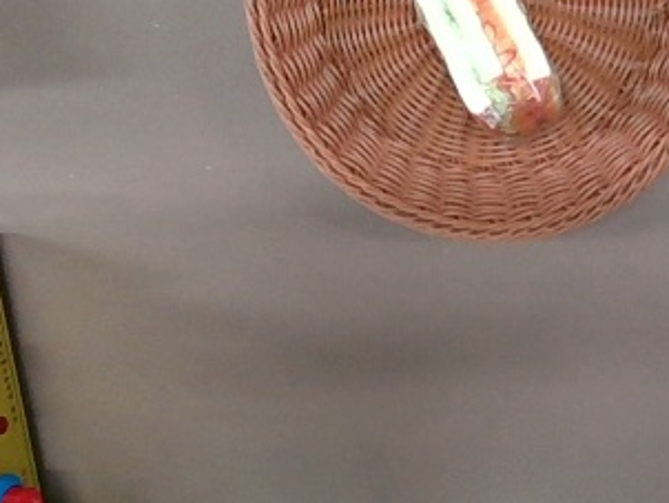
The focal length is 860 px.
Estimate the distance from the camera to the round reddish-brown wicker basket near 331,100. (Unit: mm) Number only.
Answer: 576
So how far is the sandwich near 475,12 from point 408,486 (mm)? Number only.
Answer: 381
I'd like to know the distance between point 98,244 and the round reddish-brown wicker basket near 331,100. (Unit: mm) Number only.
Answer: 220
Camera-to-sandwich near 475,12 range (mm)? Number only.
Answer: 473
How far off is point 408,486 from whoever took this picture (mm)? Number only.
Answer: 680
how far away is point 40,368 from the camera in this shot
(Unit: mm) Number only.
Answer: 722
